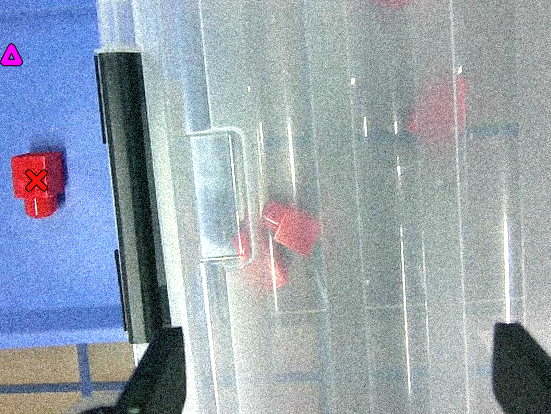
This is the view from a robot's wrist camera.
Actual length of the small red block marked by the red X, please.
6.0 centimeters.

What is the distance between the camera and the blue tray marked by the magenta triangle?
46.0 centimeters.

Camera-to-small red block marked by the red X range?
44.5 centimeters.

